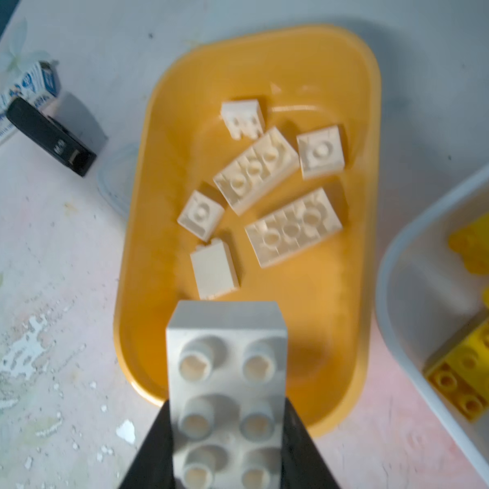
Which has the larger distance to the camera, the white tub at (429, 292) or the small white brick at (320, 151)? the small white brick
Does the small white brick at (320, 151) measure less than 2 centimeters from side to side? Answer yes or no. no
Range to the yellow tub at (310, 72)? 20 centimeters
